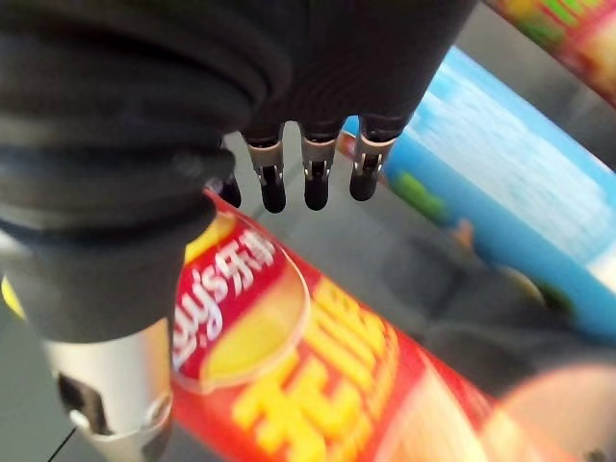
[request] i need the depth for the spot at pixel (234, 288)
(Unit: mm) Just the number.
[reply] 94
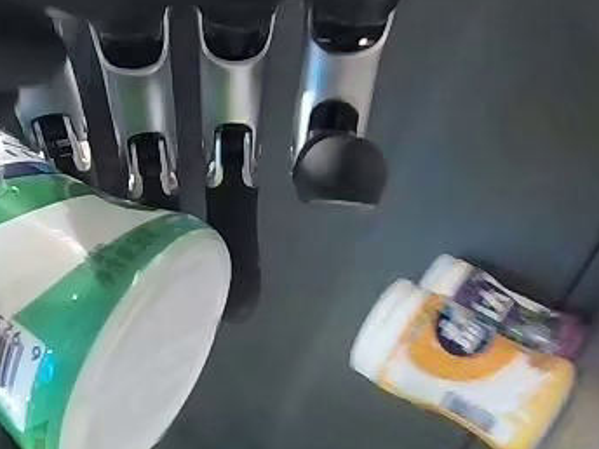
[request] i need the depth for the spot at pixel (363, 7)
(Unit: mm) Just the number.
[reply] 100
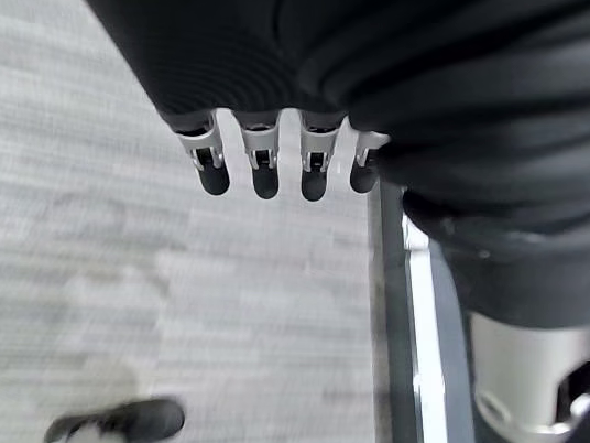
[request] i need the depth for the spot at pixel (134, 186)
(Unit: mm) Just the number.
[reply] 633
